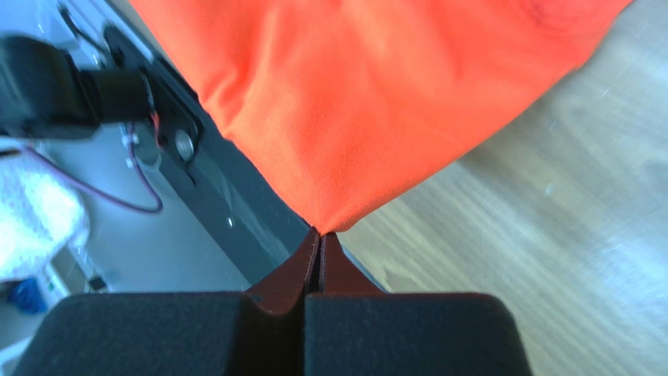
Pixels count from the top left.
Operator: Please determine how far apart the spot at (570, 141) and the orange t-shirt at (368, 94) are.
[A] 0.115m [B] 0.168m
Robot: A
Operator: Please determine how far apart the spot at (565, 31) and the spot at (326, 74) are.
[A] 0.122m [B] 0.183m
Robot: A
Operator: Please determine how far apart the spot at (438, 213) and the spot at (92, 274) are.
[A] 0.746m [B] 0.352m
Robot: A
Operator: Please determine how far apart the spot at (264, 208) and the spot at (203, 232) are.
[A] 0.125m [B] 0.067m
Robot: A
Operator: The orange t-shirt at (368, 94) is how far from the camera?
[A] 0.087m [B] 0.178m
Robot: B
